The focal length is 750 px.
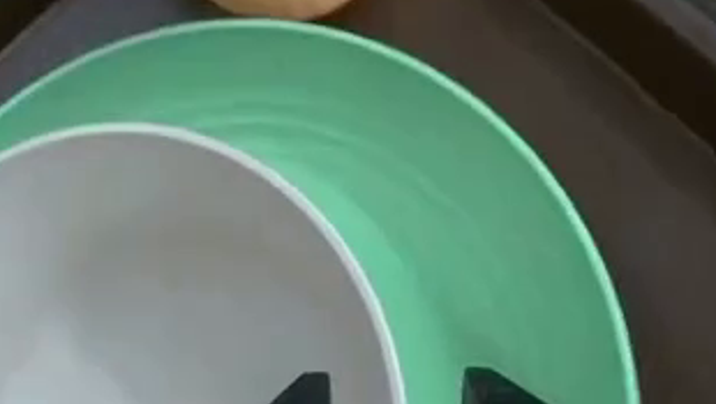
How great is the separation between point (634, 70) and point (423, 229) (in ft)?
0.283

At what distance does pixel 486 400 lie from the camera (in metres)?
0.090

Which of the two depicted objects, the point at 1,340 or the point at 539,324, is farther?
the point at 1,340

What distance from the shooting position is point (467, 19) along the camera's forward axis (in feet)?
0.892

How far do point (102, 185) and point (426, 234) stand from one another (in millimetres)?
99

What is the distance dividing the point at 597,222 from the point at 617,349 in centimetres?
5.9

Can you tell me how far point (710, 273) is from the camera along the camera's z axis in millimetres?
230

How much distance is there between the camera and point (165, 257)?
0.792 ft

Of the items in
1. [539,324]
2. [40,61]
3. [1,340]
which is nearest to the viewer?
[539,324]

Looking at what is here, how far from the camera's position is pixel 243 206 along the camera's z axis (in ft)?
0.680

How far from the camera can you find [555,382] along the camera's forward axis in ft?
0.682

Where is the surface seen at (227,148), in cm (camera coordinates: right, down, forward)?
(-3.3, -1.3, 19.1)

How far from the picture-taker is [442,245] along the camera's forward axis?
0.772 ft

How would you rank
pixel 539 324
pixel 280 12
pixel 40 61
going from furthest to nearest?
pixel 40 61
pixel 280 12
pixel 539 324

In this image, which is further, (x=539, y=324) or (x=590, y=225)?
(x=590, y=225)

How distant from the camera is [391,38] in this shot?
0.276 meters

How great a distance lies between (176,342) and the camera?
0.248m

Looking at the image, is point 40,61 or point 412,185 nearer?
point 412,185

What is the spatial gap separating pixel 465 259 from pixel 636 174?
6.3 cm

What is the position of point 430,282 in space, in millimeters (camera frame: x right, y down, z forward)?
(23, 26, 238)

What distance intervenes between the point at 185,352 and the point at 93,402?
0.122 ft

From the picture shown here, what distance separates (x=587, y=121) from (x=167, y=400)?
0.167m

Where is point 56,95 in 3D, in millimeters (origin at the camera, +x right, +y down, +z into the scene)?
(-104, -36, 256)
